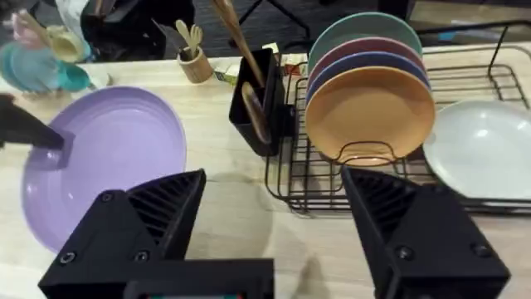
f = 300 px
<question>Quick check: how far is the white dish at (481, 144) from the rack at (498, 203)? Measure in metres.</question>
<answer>0.09 metres</answer>
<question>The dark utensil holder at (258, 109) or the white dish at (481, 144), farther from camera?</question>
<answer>the white dish</answer>
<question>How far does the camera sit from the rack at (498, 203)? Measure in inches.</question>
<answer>16 inches</answer>
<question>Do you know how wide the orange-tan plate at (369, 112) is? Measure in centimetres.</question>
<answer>18 centimetres</answer>
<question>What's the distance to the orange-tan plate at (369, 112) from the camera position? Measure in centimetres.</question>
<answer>44 centimetres</answer>
